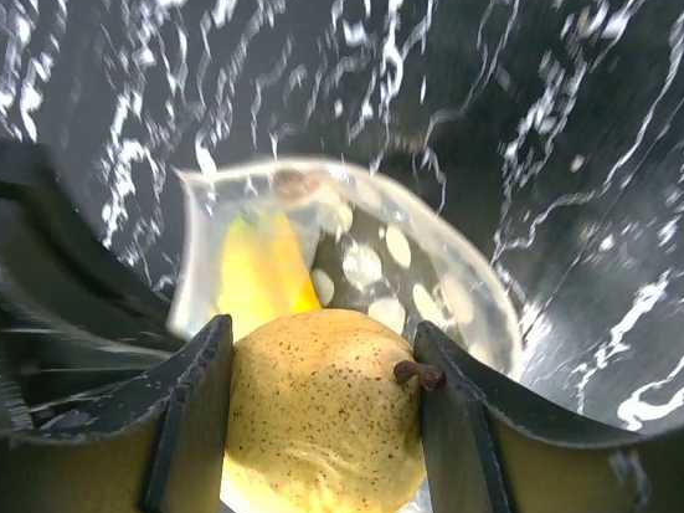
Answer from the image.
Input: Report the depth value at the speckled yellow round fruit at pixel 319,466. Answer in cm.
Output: It's roughly 11.1 centimeters from the lens.
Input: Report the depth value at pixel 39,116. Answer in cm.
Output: It's roughly 46.5 centimeters from the lens.
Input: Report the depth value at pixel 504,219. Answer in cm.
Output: It's roughly 30.2 centimeters from the lens.
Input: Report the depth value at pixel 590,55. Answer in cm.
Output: It's roughly 27.1 centimeters from the lens.
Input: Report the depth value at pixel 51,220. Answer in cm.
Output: It's roughly 14.2 centimeters from the lens.
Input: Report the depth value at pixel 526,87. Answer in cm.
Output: It's roughly 28.7 centimeters from the lens.
